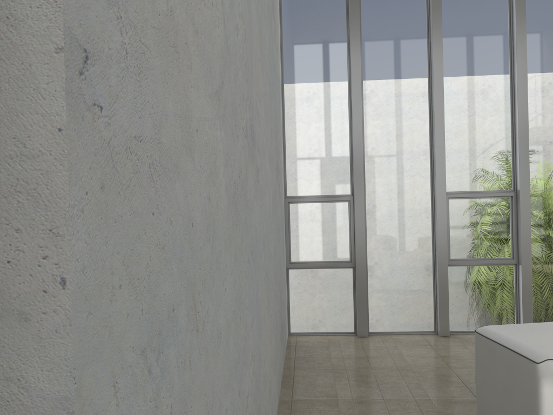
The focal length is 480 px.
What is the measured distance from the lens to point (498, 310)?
5470mm

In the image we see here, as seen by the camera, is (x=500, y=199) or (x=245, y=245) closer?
(x=245, y=245)

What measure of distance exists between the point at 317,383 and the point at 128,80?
3.82 m

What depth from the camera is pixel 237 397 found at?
5.54 feet

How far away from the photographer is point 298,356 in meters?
4.83

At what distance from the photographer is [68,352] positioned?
1.73 ft

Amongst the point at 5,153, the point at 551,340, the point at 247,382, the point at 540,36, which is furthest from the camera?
the point at 540,36

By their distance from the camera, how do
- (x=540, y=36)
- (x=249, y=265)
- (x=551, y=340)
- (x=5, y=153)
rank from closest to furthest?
(x=5, y=153)
(x=249, y=265)
(x=551, y=340)
(x=540, y=36)

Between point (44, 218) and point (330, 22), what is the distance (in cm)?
555

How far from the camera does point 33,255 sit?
529 mm

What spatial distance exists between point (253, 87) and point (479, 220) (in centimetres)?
394

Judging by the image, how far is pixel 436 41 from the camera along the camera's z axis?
537 cm

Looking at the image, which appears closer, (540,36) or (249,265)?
(249,265)

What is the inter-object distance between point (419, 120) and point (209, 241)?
4.73 m

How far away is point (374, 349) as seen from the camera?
500 cm

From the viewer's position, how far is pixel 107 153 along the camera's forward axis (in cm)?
63

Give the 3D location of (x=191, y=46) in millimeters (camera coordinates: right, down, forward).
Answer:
(-199, -380, 1130)

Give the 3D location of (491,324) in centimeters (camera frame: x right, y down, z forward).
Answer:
(245, 134, 548)

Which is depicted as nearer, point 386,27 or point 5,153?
point 5,153

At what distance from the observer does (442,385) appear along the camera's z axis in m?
3.97

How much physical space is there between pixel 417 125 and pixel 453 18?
4.22 feet

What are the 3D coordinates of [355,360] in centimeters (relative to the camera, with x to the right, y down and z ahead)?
(77, 149, 467)

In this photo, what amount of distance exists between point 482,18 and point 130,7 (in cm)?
568
